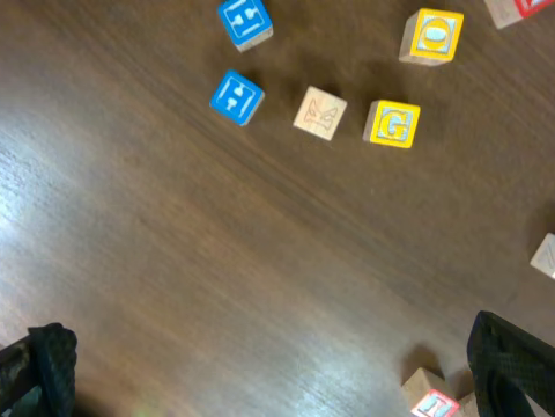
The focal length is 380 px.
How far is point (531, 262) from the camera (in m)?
0.320
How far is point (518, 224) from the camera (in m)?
0.314
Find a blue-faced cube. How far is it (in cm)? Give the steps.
Pixel: (238, 96)
Opposite edges: (219, 87), (255, 110)
Apparent size = √((255 - 219)² + (110 - 87)²) = 43 px
Real size ≈ 3.2 cm
Distance = focal length · real size / apparent size = 380 · 3.2 / 43 = 28.3 cm
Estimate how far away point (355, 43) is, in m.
0.293
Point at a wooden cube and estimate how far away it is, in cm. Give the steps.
Pixel: (323, 108)
Opposite edges: (301, 105), (339, 121)
Apparent size = √((339 - 301)² + (121 - 105)²) = 41 px
Real size ≈ 3.0 cm
Distance = focal length · real size / apparent size = 380 · 3.0 / 41 = 27.8 cm
